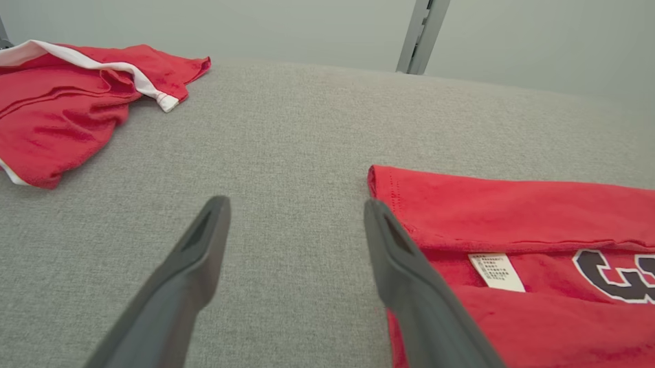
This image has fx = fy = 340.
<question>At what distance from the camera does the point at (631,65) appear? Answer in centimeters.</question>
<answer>95 cm</answer>
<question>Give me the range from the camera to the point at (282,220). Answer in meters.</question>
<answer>0.24 m</answer>
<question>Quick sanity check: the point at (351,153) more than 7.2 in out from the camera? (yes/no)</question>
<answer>yes</answer>
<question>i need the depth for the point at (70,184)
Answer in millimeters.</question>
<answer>228 mm</answer>
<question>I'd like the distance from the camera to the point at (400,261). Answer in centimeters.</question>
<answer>8 cm</answer>
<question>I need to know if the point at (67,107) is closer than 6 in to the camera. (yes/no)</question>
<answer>no</answer>
